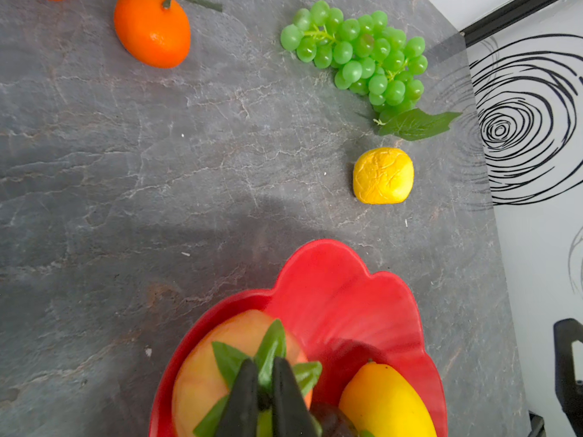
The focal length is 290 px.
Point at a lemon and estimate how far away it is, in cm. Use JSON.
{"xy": [382, 173], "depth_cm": 26.2}
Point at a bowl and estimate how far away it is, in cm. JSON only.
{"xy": [348, 311], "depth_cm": 22.7}
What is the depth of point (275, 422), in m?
0.068
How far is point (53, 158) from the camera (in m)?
0.146
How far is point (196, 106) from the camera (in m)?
0.200
